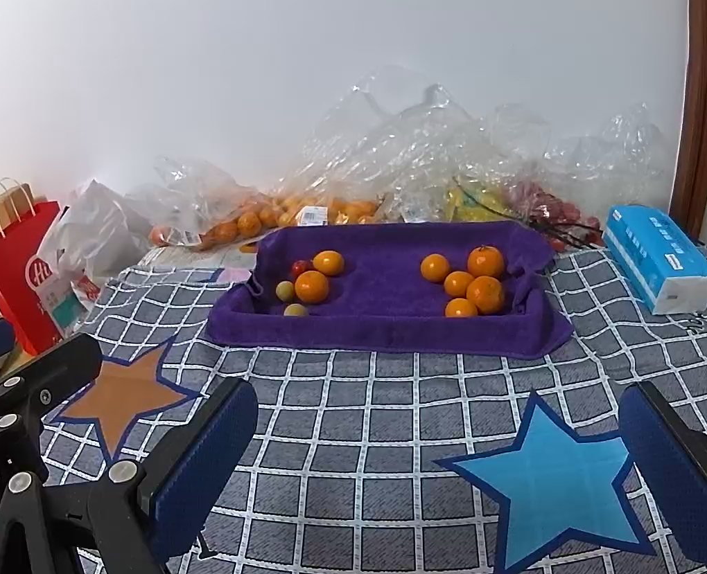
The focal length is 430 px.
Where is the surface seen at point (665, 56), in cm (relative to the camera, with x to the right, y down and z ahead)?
(49.9, -38.6, 49.2)

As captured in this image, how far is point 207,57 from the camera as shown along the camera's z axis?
0.635 m

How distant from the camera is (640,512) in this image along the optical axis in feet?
0.740

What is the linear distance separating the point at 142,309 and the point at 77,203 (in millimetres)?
304

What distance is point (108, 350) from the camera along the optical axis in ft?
1.590

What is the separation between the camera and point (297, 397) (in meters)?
0.396

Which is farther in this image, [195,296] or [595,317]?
[195,296]

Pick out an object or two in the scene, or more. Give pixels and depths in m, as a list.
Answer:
- blue tissue pack (659,256): 0.378 m

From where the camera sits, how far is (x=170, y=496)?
2.82 inches

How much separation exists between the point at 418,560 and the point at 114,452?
0.971 ft

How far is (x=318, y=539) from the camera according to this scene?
0.271 m

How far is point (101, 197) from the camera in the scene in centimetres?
69.3

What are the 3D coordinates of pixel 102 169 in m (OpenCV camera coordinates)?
(-0.557, -0.235, 0.789)

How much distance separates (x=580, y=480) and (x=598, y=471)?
17 millimetres

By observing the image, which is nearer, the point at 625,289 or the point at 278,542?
the point at 278,542

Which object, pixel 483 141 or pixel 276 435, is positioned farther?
pixel 483 141

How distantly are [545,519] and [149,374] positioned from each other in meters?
0.415

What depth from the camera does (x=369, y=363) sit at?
0.418 metres
